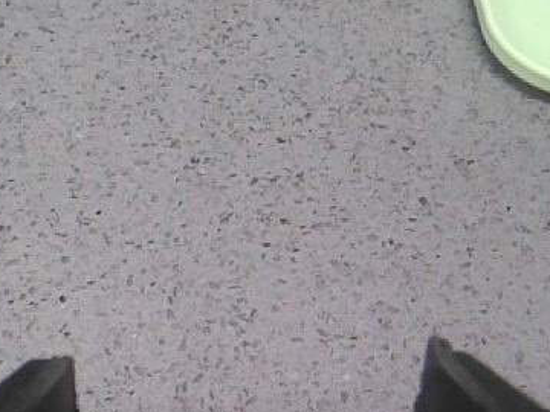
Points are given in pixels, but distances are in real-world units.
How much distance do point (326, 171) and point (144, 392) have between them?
0.323ft

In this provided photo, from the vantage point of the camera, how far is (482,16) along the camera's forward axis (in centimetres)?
29.7

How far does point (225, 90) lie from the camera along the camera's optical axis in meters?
0.28

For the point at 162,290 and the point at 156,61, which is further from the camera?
the point at 156,61

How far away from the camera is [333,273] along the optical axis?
0.778 ft

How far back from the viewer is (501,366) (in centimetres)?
22.6

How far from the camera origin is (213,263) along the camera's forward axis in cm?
23.4

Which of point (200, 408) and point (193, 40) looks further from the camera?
point (193, 40)

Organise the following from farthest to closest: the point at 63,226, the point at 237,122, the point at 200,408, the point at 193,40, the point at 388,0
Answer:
the point at 388,0 > the point at 193,40 > the point at 237,122 > the point at 63,226 > the point at 200,408

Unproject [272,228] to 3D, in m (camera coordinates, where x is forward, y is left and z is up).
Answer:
(0.244, 0.001, -0.007)

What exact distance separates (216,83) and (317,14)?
0.06m

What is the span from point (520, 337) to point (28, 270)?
15.2 cm

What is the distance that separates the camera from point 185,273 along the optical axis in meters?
0.23

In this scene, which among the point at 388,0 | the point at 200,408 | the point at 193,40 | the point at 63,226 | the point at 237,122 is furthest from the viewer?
the point at 388,0

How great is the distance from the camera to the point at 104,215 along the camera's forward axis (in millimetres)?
240

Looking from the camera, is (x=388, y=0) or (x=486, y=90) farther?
(x=388, y=0)

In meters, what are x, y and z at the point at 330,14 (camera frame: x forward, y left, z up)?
(0.303, -0.022, 0.077)

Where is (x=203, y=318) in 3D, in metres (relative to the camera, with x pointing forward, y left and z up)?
(0.224, 0.021, -0.034)

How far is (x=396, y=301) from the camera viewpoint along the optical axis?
23.4 centimetres

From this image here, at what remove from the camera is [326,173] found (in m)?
0.26

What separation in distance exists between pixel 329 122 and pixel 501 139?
0.06 meters

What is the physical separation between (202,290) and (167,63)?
0.10 meters

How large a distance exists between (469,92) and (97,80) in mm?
139
